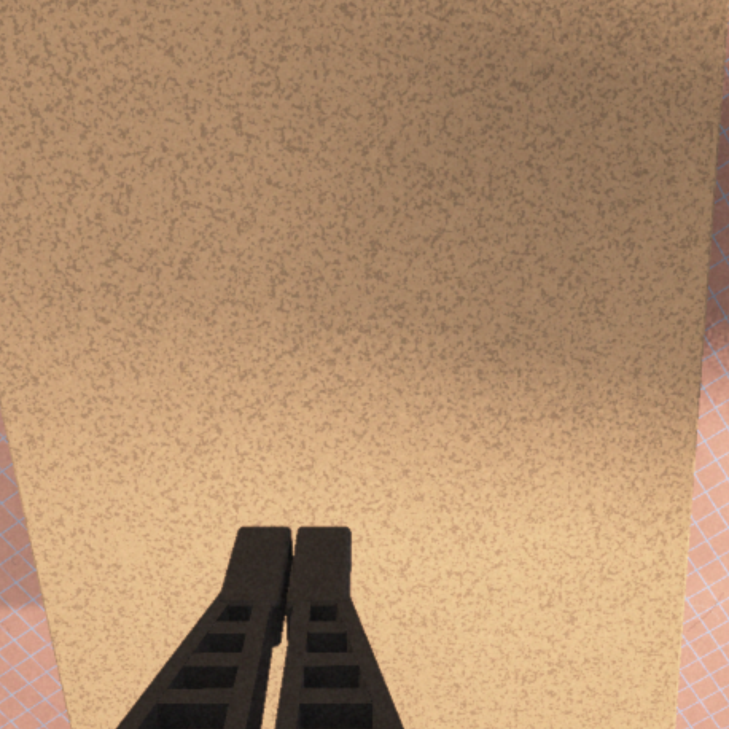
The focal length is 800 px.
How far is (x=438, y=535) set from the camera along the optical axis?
17.8 cm

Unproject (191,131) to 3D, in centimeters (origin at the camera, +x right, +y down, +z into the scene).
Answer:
(-3.2, -4.4, 15.1)

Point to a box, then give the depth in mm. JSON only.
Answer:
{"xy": [349, 290], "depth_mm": 161}

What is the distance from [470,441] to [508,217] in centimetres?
4.8

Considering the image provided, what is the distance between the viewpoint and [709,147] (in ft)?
0.50

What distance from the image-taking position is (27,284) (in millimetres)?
159

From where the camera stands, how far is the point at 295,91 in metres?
0.15

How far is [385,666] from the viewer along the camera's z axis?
7.41 inches

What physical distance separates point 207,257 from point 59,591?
85 millimetres

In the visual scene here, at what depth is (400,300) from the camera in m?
0.16

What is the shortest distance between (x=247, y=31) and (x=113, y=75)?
0.03 metres

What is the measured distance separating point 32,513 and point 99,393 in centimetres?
3.3

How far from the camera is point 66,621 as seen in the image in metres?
0.18

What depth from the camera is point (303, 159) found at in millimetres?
153

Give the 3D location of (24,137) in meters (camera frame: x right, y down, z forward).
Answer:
(-0.064, -0.042, 0.151)
